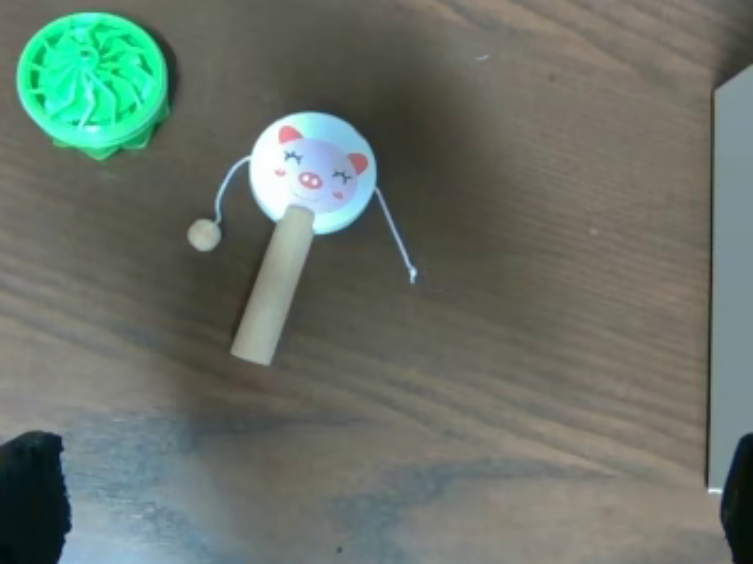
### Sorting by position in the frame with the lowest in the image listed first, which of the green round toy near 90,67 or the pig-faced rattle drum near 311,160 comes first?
The pig-faced rattle drum

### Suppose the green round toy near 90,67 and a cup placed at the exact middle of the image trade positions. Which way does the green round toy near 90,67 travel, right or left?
Right

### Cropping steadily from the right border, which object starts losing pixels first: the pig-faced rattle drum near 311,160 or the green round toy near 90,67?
The pig-faced rattle drum

